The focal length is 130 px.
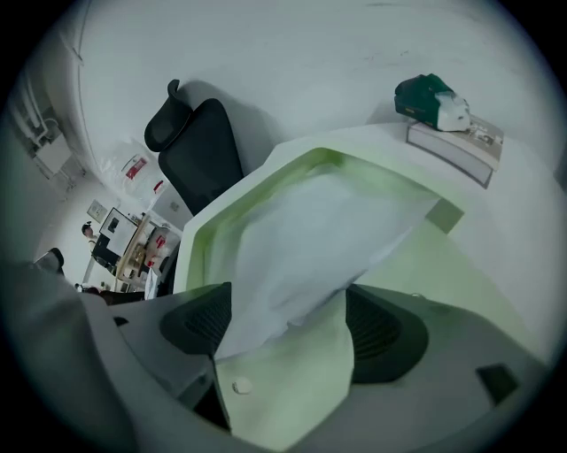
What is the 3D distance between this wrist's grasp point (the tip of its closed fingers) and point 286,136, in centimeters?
47.1

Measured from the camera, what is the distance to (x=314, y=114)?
1.084 feet

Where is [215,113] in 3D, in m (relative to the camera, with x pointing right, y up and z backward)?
(-0.202, 0.323, -0.299)

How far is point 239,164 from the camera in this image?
410mm

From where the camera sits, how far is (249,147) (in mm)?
485

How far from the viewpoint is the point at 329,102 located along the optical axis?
0.288 metres

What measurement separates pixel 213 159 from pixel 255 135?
0.588 ft

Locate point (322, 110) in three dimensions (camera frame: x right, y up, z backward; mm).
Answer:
(108, 332, -313)

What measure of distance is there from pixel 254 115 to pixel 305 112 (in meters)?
0.170

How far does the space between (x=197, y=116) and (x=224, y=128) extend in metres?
0.121

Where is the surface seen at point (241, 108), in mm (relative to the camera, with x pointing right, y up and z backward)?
(-147, 390, -356)

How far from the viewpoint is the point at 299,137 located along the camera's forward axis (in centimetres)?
40.7

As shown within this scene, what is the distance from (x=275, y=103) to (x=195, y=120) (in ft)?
0.874

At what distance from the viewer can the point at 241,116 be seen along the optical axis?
1.250 ft

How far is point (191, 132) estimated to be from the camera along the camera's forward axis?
0.361m

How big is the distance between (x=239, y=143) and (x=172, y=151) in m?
0.324

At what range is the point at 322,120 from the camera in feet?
1.111

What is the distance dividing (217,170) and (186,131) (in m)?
0.192

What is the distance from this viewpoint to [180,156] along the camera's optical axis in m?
0.458
